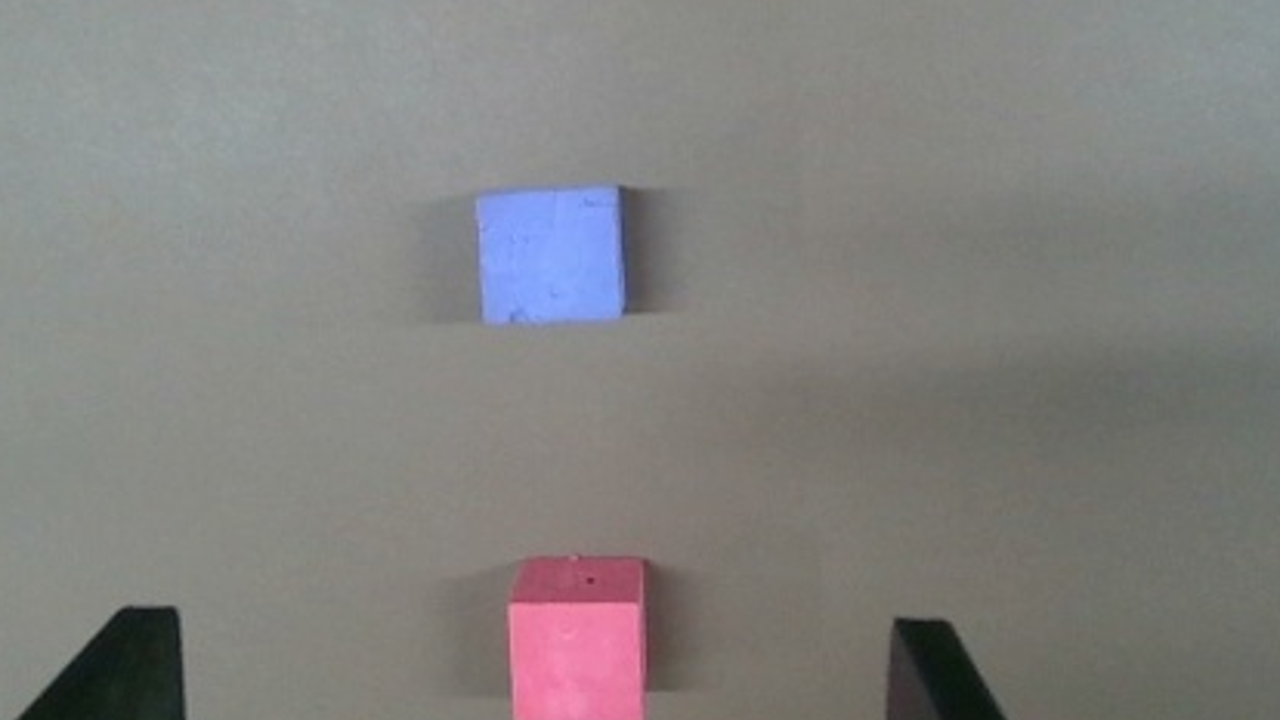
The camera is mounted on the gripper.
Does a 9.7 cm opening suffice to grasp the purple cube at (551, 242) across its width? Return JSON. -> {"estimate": true}
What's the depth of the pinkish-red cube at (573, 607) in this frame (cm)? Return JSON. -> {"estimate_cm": 54.2}
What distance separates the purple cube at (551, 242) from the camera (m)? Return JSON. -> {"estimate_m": 0.527}
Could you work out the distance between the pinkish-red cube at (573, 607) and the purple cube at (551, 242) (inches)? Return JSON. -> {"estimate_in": 6.5}
